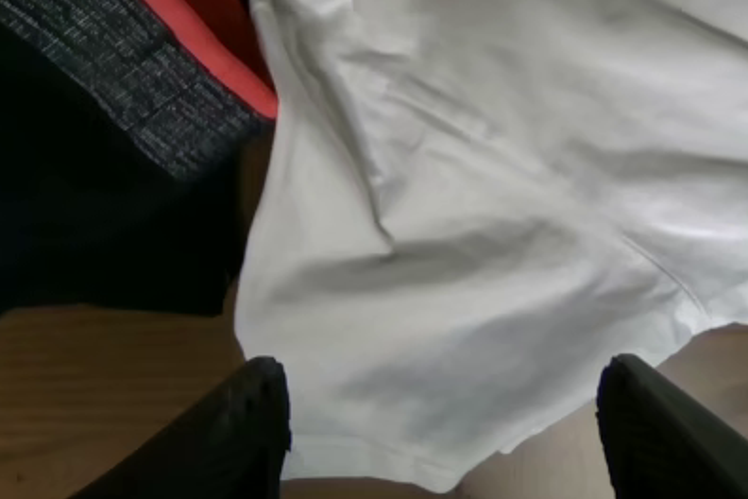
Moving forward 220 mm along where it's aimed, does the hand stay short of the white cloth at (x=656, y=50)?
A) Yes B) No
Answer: B
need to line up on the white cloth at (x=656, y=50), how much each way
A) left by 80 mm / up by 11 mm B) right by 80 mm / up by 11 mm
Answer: B
